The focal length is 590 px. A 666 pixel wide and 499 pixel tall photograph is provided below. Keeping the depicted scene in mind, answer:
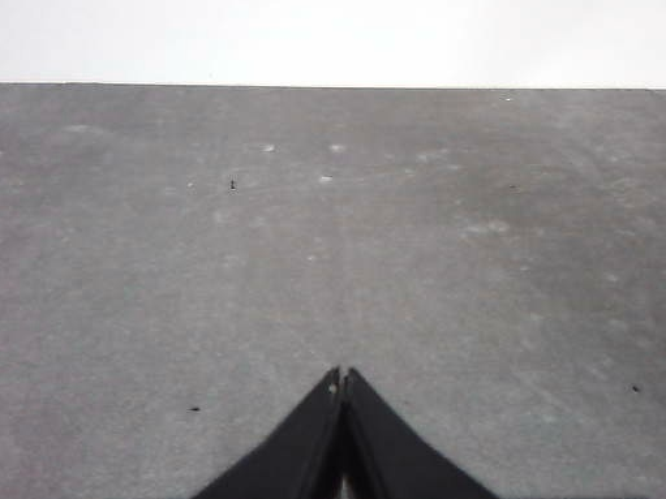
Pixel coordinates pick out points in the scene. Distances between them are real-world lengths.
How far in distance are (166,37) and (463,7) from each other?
13.19 inches

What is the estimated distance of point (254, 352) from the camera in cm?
30.9

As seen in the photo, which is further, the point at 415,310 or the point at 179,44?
the point at 179,44

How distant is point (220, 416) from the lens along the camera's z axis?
0.889 ft

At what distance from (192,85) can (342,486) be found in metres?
0.649

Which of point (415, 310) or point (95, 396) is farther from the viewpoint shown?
point (415, 310)

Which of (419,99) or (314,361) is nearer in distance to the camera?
(314,361)

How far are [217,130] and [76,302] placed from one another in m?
0.284

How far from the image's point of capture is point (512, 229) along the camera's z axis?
430mm

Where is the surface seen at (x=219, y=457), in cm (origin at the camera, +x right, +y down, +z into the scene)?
(-4.8, 8.9, 25.1)

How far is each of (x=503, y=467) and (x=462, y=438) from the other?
0.070 ft

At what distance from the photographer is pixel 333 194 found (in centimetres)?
47.1

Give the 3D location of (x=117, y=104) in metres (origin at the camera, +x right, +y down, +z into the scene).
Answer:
(-0.227, -0.152, 0.636)

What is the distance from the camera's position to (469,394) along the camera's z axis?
0.287 meters

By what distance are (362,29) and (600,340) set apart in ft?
1.581

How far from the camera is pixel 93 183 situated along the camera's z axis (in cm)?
47.3

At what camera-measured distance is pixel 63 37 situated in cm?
66.6

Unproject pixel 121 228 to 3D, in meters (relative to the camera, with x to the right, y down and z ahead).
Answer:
(-0.146, -0.014, 0.413)

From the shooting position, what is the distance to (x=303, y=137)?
0.575 meters

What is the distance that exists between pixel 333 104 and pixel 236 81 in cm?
12.7

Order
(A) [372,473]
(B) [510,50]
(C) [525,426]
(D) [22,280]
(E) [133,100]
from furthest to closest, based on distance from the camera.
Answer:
(B) [510,50]
(E) [133,100]
(D) [22,280]
(C) [525,426]
(A) [372,473]

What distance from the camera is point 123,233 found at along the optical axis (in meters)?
0.408

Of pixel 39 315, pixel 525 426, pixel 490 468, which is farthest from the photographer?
pixel 39 315
